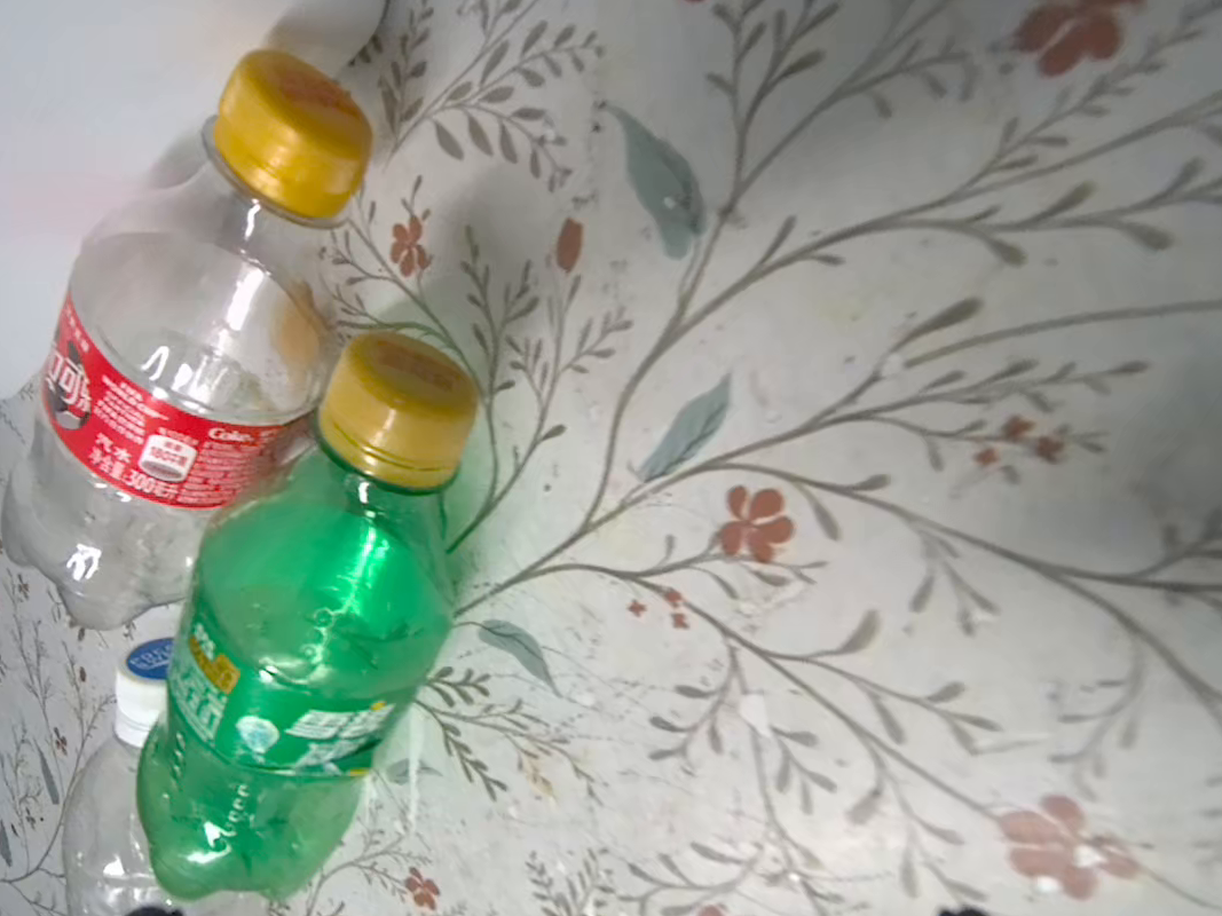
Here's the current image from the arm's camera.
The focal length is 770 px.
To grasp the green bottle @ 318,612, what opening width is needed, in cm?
5.4
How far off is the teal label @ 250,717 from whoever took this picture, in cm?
16.9
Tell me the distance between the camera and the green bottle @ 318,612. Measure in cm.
16.3
